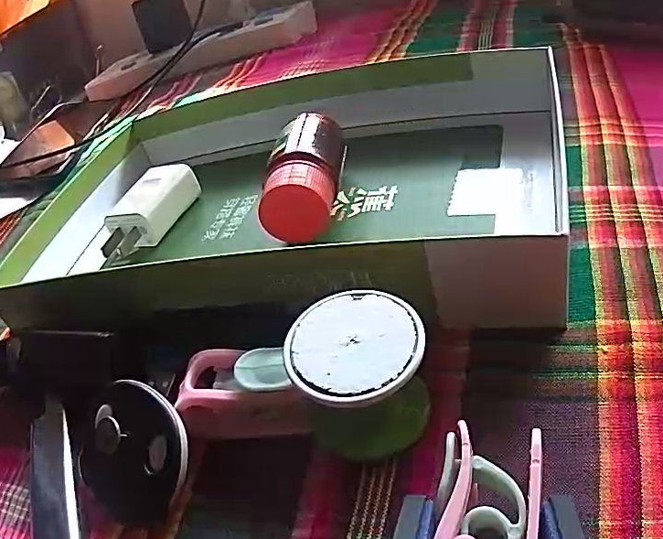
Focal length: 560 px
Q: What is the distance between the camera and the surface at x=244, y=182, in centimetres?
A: About 28.5 cm.
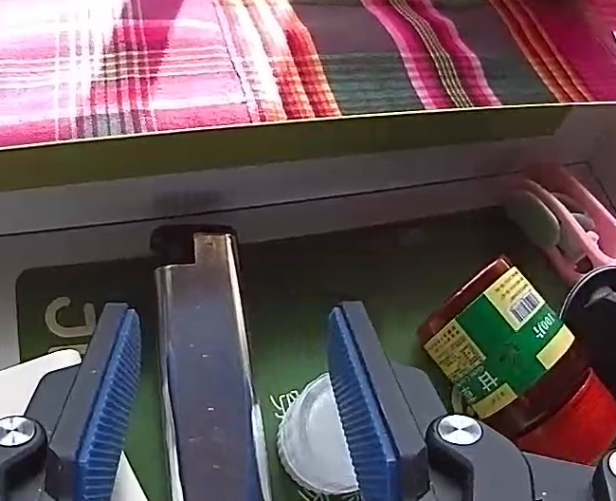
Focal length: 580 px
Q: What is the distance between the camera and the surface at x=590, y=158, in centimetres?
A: About 21.5 cm.
